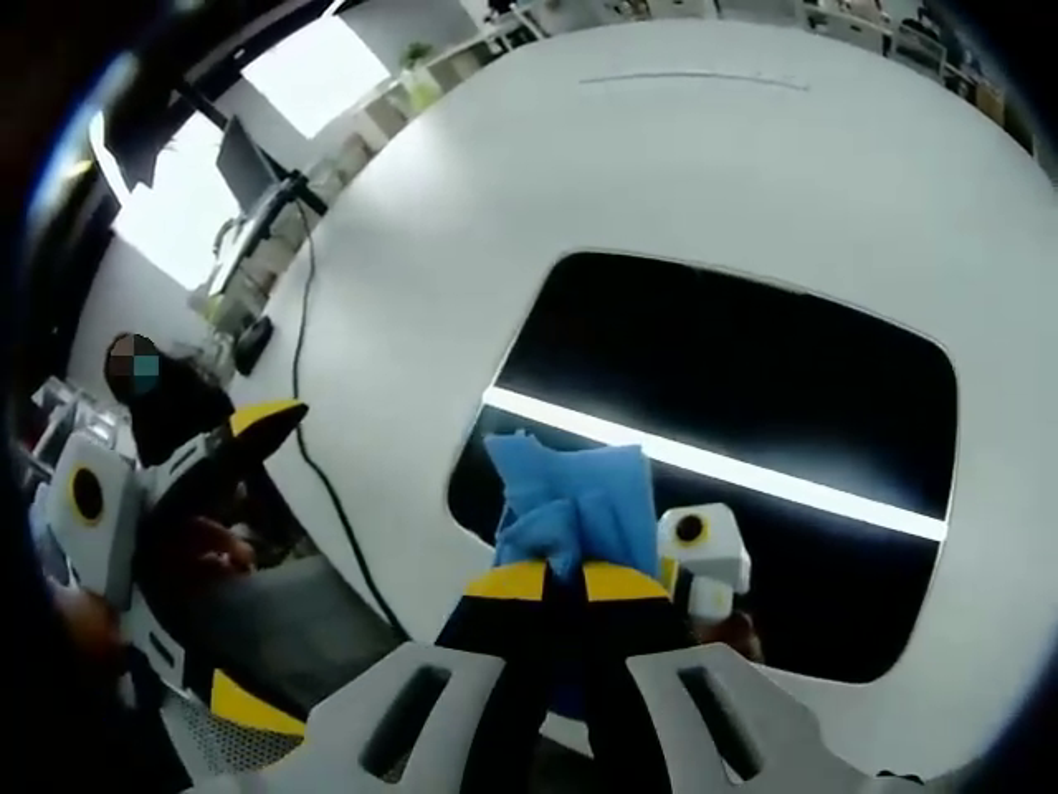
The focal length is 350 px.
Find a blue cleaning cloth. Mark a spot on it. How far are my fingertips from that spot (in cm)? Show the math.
Where the fingertips would meet: pixel (575, 546), depth ≈ 12.8 cm
Blue cleaning cloth: pixel (579, 505), depth ≈ 11.0 cm
Forward = object depth − fingertip depth = 11.0 − 12.8 = -1.8 cm
Right of the fingertips ≈ 0.0 cm
Down from the fingertips ≈ -2.2 cm
Straight-line distance = √(forward² + right² + down²) = √((-1.8)² + 0.0² + (-2.2)²) = 2.8 cm
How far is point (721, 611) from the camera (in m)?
0.099
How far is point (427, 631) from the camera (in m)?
0.147
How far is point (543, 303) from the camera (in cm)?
18.3
